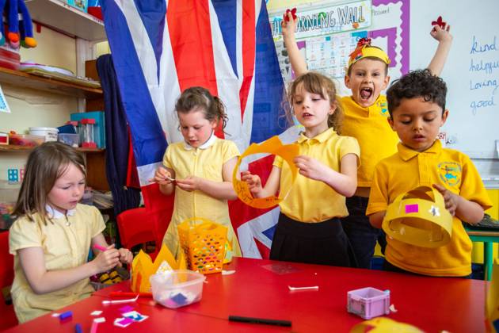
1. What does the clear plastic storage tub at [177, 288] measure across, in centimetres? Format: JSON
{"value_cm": 12}
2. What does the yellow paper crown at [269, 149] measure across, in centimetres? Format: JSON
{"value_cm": 20}
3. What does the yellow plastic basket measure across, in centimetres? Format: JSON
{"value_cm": 13}
